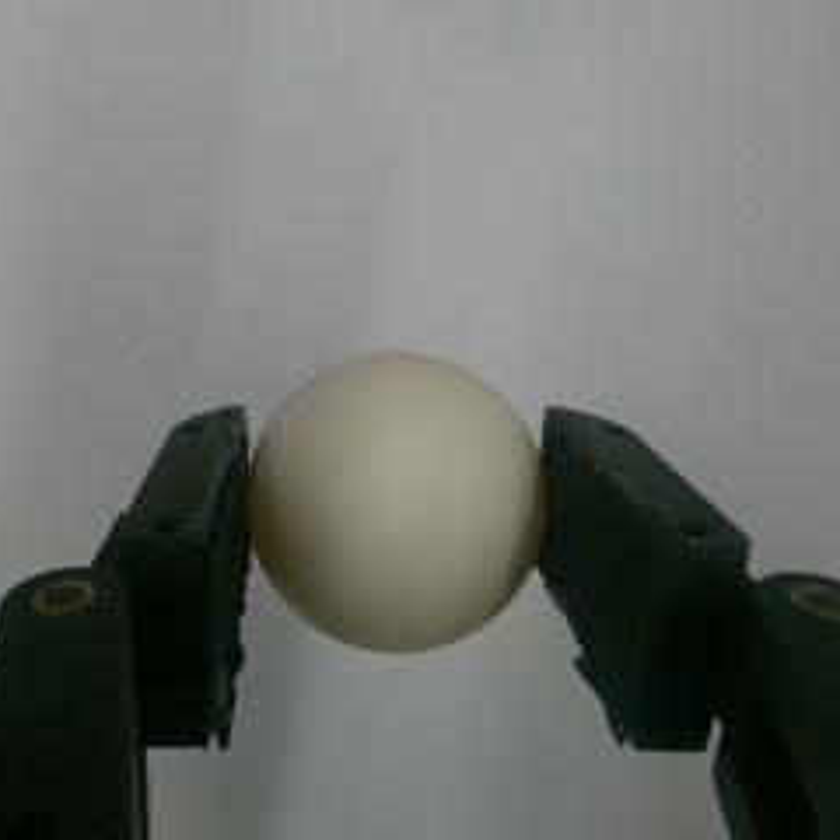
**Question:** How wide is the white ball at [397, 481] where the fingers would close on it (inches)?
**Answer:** Roughly 1.3 inches.

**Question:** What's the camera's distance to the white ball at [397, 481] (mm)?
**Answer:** Roughly 80 millimeters.

